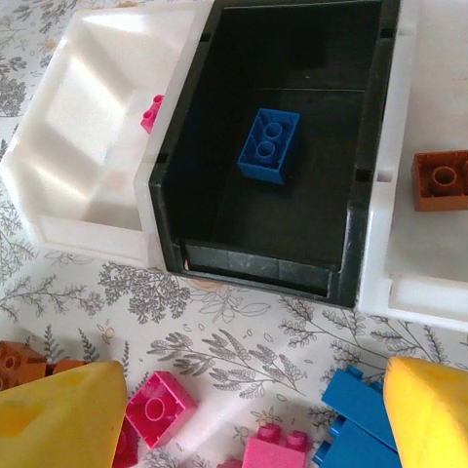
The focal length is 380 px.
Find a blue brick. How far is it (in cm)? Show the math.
Position in the image: (265, 158)
Edges: (260, 180), (277, 110)
Size in the image = √((277 - 260)² + (180 - 110)²) = 72 px
Real size ≈ 5.2 cm
Depth = focal length × real size / size in the image = 380 × 5.2 / 72 = 27.4 cm
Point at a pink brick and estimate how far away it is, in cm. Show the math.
Position in the image: (162, 407)
Edges: (137, 431), (181, 387)
Size in the image = √((181 - 137)² + (431 - 387)²) = 62 px
Real size ≈ 3.5 cm
Depth = focal length × real size / size in the image = 380 × 3.5 / 62 = 21.5 cm
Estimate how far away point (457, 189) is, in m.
0.23
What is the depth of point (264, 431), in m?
0.20
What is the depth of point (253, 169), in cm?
26.5
